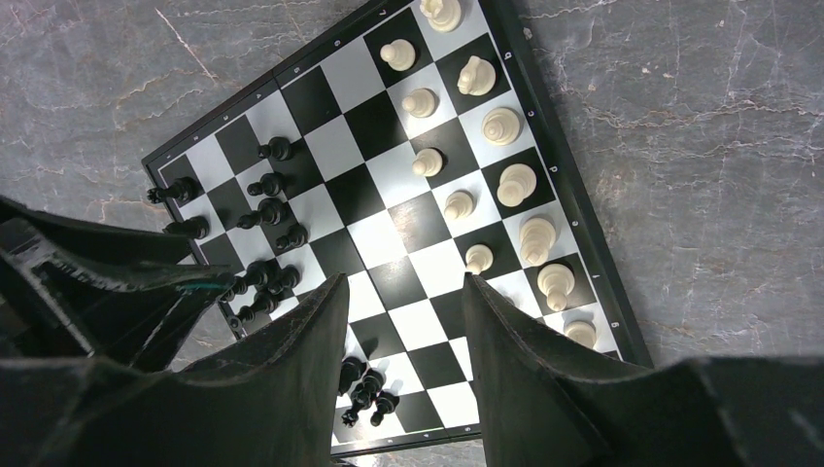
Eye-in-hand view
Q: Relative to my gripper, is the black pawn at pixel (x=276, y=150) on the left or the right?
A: left
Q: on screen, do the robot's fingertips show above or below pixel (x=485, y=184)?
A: below
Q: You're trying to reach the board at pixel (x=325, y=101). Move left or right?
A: left
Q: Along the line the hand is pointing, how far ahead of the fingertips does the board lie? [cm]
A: 14.3
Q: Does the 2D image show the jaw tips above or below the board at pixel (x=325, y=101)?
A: below
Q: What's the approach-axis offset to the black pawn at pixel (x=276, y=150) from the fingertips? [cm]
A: 13.2
